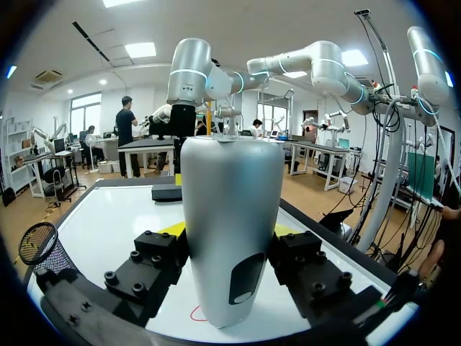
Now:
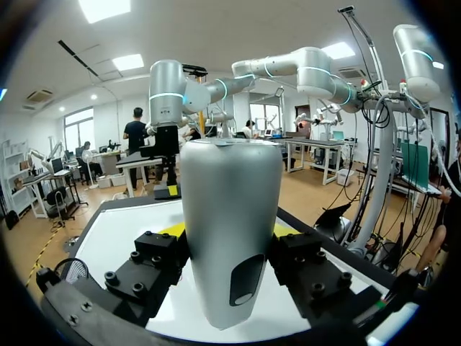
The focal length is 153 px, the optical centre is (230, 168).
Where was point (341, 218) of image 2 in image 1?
[341, 223]
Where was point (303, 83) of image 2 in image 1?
[318, 75]
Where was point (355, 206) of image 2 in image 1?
[357, 213]
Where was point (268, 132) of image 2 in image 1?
[274, 133]
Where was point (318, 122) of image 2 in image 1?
[325, 128]
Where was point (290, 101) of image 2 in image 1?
[299, 105]
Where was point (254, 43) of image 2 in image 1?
[268, 42]
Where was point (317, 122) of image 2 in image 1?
[324, 127]
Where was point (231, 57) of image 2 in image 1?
[244, 54]
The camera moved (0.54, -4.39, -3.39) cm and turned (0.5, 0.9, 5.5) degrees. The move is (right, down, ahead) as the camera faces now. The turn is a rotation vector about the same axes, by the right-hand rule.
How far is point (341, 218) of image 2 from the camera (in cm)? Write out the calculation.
Same point in image 1: (341, 223)
Lens distortion: too large to triangulate
Depth by eye ≈ 94.4 cm
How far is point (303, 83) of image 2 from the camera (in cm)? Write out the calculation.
Same point in image 1: (318, 75)
Lens distortion: too large to triangulate
Depth by eye ≈ 40.6 cm
